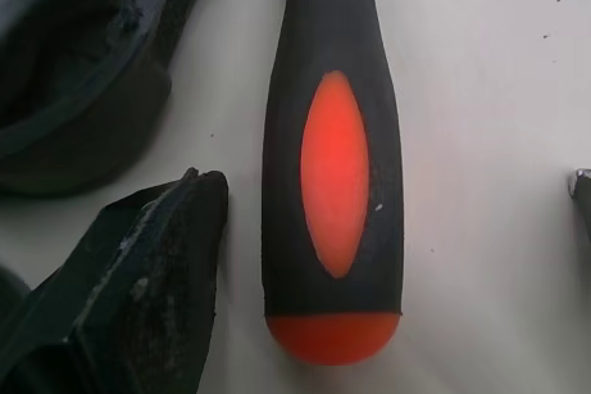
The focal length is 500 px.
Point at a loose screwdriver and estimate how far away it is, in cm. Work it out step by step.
Position in the image: (328, 131)
Edges: (266, 119), (396, 119)
Size in pixels = 396 - 266 = 130 px
Physical size ≈ 2.3 cm
Depth = focal length · physical size / size in pixels = 500 · 2.3 / 130 = 8.8 cm
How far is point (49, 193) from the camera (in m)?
0.10
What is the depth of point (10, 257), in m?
0.10
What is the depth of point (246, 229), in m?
0.10
